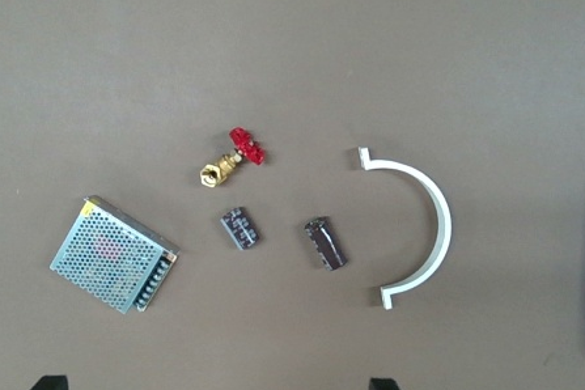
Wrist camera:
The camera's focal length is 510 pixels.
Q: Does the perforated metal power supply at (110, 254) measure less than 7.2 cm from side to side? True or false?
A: False
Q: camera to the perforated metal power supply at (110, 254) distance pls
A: 61.1 cm
